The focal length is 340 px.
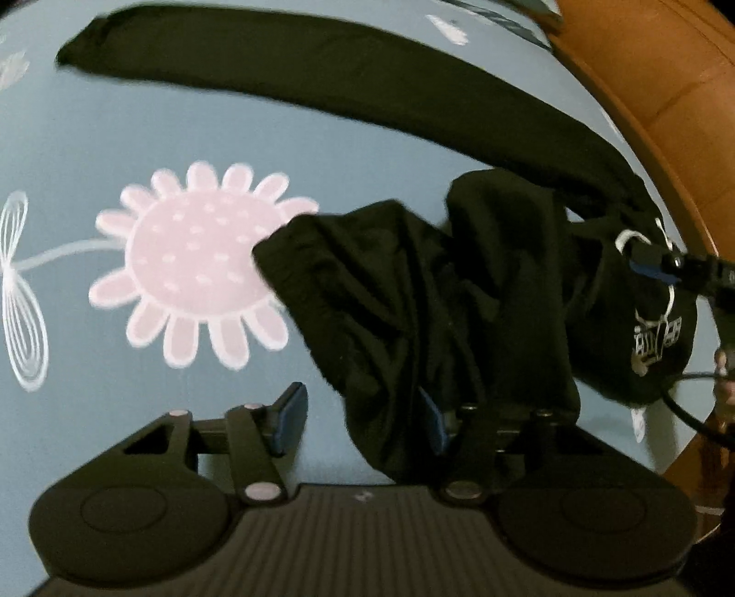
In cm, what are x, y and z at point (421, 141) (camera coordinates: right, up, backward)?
(4.9, 14.8, -27.1)

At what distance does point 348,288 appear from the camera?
16.8 centimetres

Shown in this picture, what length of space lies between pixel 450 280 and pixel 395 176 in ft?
0.33

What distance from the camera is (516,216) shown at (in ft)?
0.56

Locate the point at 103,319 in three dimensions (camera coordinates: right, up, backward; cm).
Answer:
(-13.6, -0.5, -14.1)

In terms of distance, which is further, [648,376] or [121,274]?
[648,376]

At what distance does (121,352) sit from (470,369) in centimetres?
17.8

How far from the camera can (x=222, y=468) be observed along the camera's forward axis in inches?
5.34

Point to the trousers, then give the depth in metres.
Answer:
(427, 299), 0.172 metres

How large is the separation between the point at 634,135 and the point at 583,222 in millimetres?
650

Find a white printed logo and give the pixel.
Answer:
(657, 335)

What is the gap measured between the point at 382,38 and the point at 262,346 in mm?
399

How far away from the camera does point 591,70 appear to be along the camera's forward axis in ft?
2.06

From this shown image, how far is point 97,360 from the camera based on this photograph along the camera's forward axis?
0.13 m

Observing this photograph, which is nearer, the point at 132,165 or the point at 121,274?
the point at 121,274

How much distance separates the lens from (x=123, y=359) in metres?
0.14

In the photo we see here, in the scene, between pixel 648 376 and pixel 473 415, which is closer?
pixel 473 415

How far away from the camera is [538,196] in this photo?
16.1cm

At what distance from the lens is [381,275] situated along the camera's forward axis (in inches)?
6.76
